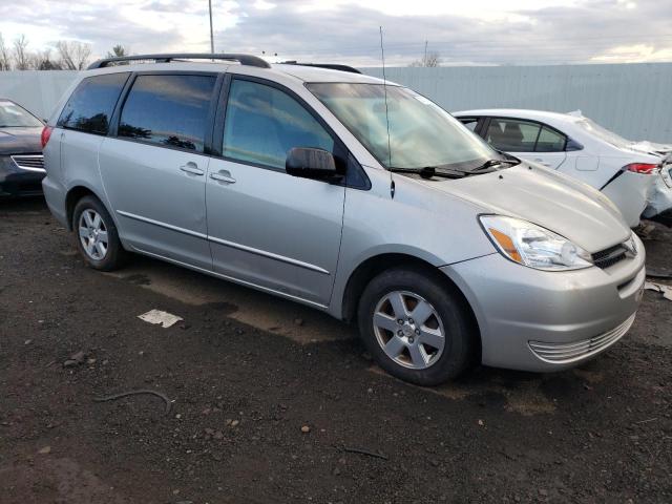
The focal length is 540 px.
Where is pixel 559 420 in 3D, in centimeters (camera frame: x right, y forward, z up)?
(122, 297, -92)

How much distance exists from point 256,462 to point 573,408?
1.78 m

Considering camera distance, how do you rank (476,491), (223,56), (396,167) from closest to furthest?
(476,491) < (396,167) < (223,56)

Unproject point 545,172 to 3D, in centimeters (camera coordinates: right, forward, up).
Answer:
(154, 401, 58)

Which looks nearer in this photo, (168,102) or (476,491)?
(476,491)

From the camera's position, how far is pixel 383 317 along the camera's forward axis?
129 inches

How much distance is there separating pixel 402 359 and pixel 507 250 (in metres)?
0.94

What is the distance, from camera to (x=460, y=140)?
13.4 ft

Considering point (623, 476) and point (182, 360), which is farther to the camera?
point (182, 360)

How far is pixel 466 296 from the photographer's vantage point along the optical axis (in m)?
2.90

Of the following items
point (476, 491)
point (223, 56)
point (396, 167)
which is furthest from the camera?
point (223, 56)

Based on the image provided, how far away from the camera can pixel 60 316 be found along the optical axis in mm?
4207

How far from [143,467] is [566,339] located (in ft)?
7.19

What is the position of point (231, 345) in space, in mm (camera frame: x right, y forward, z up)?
(-721, 3756, -649)

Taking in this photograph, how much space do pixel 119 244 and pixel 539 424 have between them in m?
3.81

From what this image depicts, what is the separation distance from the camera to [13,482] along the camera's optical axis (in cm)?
246

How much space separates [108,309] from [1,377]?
1.09 metres

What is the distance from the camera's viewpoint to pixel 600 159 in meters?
5.98

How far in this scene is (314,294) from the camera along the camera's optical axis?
3.59 meters

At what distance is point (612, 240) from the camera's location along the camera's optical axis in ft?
10.3

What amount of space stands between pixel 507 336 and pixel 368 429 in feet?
2.90

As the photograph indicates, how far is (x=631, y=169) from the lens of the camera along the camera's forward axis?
5.80m

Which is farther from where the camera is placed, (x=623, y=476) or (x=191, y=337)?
(x=191, y=337)
